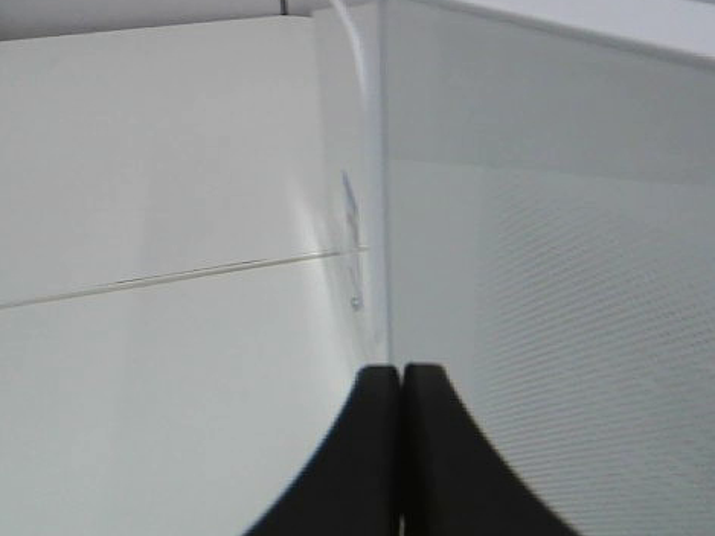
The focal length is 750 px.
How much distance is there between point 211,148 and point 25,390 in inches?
12.55

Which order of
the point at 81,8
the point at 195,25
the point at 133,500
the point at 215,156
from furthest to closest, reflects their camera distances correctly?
1. the point at 195,25
2. the point at 81,8
3. the point at 215,156
4. the point at 133,500

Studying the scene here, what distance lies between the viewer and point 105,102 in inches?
32.90

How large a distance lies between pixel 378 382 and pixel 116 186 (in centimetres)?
60.9

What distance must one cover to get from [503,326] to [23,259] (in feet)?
1.524

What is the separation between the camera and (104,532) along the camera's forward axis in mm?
380

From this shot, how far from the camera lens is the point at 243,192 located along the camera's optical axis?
0.648 meters

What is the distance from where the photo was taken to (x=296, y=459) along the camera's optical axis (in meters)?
0.406

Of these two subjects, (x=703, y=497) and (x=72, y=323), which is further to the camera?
(x=72, y=323)

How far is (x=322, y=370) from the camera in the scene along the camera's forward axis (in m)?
0.460

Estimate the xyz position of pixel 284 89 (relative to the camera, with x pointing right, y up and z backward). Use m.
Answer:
(-0.081, 0.199, -0.833)

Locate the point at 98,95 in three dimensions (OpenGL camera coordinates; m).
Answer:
(-0.291, 0.195, -0.859)

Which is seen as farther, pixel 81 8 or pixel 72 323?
pixel 81 8

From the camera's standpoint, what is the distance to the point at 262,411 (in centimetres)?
43.6

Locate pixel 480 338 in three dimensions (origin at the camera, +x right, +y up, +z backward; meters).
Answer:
(0.041, -0.023, -0.246)

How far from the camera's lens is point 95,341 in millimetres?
503

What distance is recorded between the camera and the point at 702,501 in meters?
0.201

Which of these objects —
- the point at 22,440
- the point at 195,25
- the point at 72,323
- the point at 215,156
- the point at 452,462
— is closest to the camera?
the point at 452,462

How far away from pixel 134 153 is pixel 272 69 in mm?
232

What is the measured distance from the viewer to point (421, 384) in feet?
0.362

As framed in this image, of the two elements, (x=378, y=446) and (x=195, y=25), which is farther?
(x=195, y=25)

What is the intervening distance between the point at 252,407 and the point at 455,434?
0.357m

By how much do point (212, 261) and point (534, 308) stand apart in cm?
38.3
